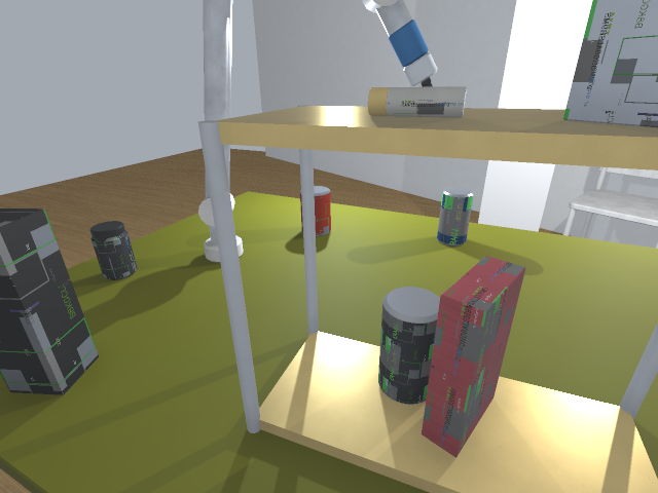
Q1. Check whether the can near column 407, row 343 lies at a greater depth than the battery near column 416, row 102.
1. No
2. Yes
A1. 2

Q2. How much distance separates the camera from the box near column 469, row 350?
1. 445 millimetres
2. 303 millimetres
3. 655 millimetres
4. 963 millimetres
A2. 2

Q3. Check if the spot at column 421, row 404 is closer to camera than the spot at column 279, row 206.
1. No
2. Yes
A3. 2

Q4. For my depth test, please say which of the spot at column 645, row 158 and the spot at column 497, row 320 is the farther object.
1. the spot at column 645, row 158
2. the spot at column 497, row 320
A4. 2

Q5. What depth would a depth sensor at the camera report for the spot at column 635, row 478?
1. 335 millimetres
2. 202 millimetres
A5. 1

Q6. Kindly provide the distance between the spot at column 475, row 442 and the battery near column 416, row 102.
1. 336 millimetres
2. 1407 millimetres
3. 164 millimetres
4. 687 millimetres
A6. 1

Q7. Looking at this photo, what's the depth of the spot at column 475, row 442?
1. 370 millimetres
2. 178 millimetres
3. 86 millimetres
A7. 1

